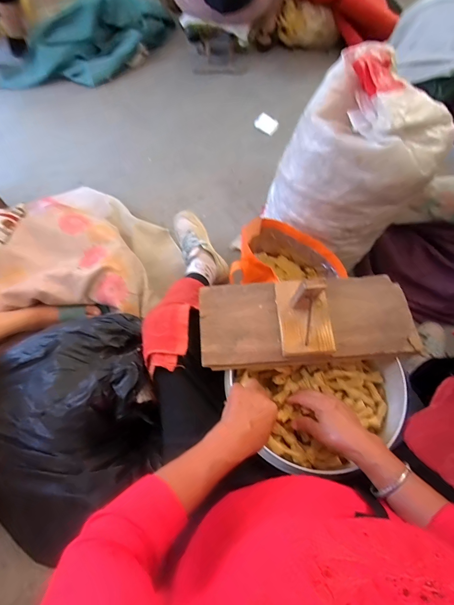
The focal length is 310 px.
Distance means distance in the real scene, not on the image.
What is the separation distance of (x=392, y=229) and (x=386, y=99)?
41.0 centimetres

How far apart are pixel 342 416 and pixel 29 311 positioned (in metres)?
0.741

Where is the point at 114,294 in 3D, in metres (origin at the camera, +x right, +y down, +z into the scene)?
(-0.289, -0.022, 0.811)

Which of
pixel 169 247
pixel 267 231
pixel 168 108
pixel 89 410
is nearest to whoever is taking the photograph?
pixel 89 410

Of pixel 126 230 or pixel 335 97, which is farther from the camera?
pixel 126 230

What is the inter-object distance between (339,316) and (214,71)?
1.468 meters

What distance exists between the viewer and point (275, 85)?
1.381 meters

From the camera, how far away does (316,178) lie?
66.6 cm

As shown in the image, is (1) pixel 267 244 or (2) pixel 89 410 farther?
(1) pixel 267 244

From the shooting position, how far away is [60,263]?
0.905 meters

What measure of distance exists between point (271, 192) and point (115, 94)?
3.771 ft

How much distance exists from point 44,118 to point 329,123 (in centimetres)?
153.1

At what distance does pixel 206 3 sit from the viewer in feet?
4.139

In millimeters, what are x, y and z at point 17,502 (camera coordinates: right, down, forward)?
(-384, 366, 577)

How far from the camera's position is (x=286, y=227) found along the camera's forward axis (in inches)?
28.66

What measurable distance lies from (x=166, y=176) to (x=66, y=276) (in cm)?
55.7

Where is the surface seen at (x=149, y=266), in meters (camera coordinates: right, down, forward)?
(-0.247, -0.116, 1.008)

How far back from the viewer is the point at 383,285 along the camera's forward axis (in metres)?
0.603

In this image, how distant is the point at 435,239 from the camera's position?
2.828 feet

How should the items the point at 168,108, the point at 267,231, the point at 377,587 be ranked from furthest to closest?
1. the point at 168,108
2. the point at 267,231
3. the point at 377,587

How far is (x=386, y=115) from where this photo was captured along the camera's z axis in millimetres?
567

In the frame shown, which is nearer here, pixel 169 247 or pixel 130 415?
pixel 130 415

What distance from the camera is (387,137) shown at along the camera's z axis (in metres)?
0.566
